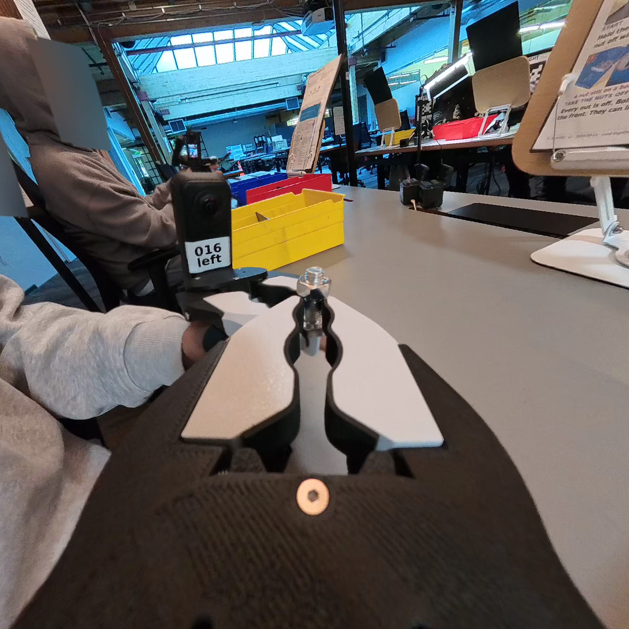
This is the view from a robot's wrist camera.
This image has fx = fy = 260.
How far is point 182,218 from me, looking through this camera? The distance from the camera to point 182,218 is 210 millimeters.
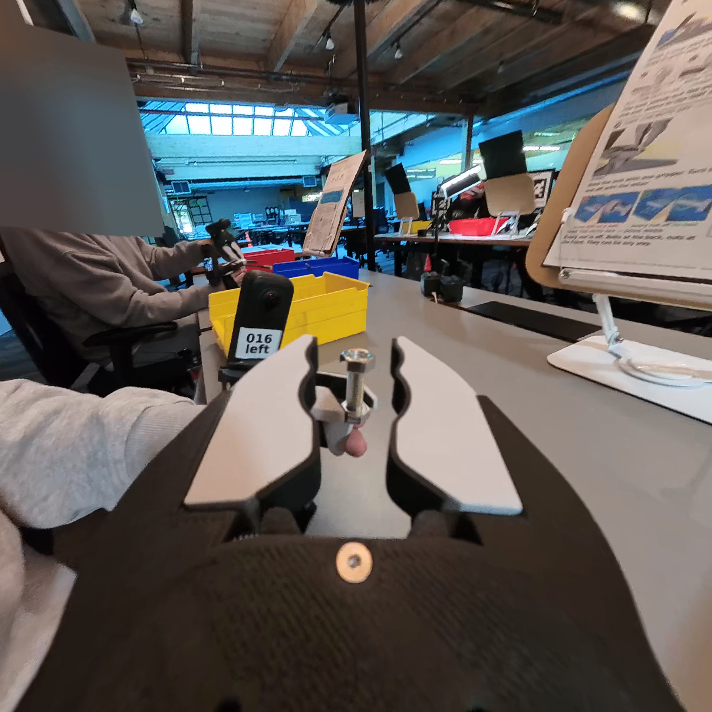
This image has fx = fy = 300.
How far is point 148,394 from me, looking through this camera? The distance from the camera to point 148,394 is 304 millimeters.
